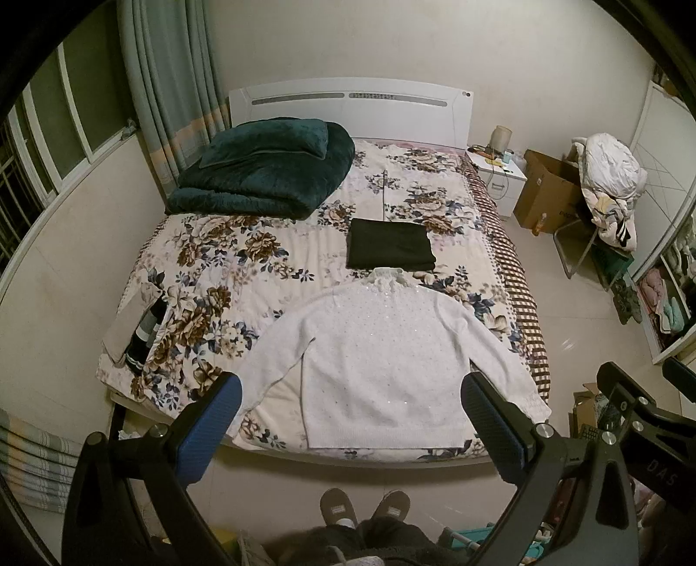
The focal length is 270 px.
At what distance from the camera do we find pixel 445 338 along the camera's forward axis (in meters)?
0.76

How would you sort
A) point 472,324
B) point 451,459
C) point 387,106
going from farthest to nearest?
1. point 387,106
2. point 472,324
3. point 451,459

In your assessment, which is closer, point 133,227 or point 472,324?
point 472,324

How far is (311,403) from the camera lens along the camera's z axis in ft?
2.19

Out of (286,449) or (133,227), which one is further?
(133,227)

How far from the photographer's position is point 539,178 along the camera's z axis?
1.47 m

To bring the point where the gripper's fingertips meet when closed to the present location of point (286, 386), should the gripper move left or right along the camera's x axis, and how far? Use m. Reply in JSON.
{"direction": "left", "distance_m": 0.178}

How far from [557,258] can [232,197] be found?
2.28 meters

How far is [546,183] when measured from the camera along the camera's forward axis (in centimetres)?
141.9

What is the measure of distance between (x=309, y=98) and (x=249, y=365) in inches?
68.93

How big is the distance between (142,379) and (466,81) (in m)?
2.40

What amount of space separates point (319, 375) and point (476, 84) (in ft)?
6.64

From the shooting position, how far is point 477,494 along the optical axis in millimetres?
807

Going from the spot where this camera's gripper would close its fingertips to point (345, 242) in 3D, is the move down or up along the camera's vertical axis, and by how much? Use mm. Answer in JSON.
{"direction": "up", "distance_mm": 236}

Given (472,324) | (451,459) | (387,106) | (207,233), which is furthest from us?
(387,106)

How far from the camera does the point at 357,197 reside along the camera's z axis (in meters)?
1.18

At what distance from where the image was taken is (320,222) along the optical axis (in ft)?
3.49

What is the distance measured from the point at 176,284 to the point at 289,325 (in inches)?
20.14

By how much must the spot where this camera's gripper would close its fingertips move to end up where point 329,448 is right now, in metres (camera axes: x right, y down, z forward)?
(-0.053, 0.366, 0.484)

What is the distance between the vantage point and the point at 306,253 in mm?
961

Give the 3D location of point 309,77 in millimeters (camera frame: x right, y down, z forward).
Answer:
(-280, -1497, 1344)

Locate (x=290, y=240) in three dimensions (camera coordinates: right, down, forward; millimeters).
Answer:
(-233, -215, 999)

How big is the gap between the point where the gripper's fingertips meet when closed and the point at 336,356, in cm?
61.7

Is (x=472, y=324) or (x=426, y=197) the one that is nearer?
(x=472, y=324)

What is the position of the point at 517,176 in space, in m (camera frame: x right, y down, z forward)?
(1.192, -0.846, 1.475)

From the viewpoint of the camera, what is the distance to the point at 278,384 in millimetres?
694

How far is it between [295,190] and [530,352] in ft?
3.52
